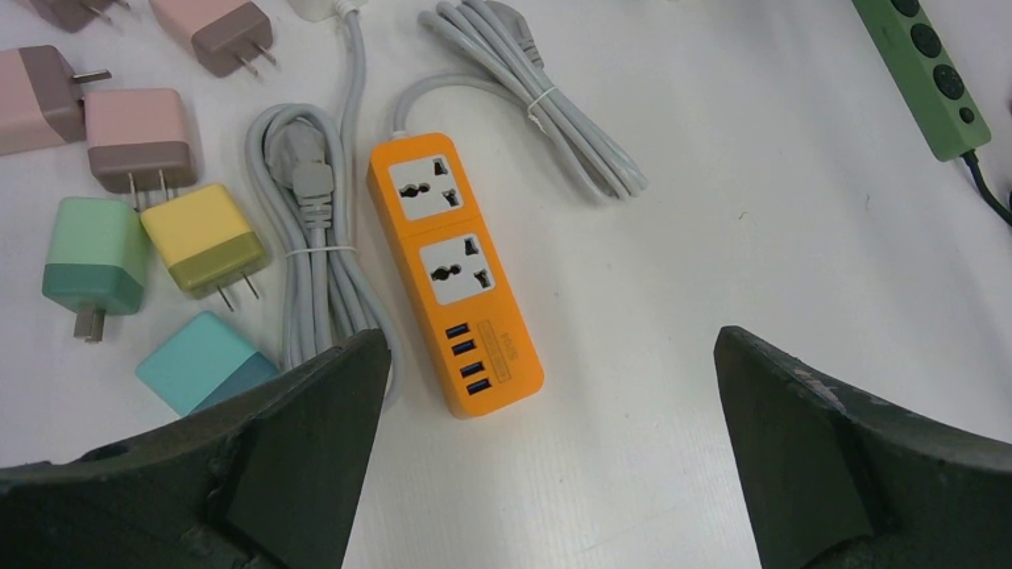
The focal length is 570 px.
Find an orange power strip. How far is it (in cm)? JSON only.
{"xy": [453, 277], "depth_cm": 30.7}
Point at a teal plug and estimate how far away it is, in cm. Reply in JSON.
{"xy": [94, 282], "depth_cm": 24.2}
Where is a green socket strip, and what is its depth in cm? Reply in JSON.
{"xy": [908, 42], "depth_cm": 52.3}
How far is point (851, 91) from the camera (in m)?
0.515
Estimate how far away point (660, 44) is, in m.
0.448
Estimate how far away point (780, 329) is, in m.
0.412
